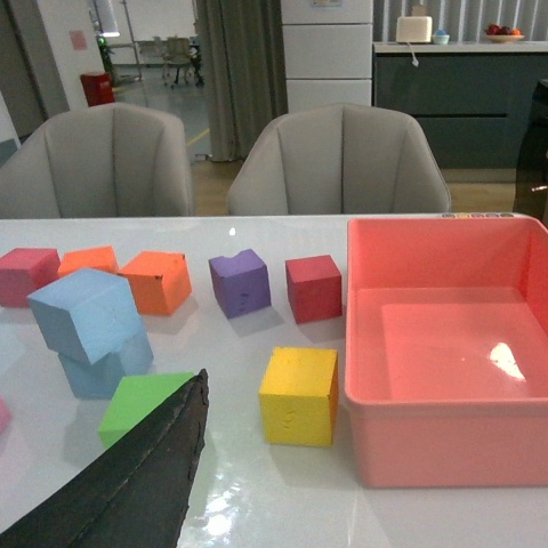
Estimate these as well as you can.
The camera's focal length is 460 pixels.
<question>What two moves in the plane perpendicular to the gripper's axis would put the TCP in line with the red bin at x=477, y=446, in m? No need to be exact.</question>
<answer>Right: 0.09 m / down: 0.20 m.</answer>
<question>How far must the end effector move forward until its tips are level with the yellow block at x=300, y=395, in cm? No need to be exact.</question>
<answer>20 cm.</answer>
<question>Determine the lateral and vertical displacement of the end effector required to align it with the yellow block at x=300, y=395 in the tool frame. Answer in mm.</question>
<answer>Left: 42 mm / down: 199 mm.</answer>
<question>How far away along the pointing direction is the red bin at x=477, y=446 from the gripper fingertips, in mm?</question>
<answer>151 mm.</answer>
